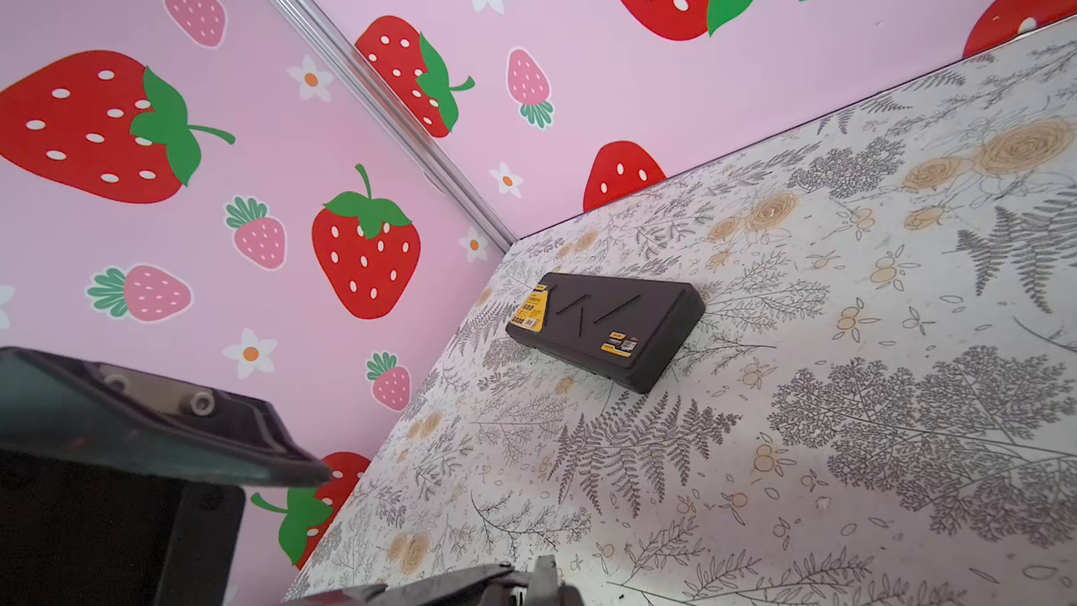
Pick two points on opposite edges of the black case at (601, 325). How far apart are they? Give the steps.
Physical span ≈ 9.3 cm
Edge pixels: (584, 368), (622, 277)
Span in the image = √((622 − 584)² + (368 − 277)²) = 99 px
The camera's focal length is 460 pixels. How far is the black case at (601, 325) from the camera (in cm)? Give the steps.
Depth = focal length × physical span / span in the image = 460 × 9.3 / 99 = 43.2 cm
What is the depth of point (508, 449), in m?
0.443
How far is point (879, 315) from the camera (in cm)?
26.4
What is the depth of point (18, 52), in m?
0.514
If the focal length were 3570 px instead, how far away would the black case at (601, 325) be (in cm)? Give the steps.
Depth = focal length × physical span / span in the image = 3570 × 9.3 / 99 = 335.4 cm
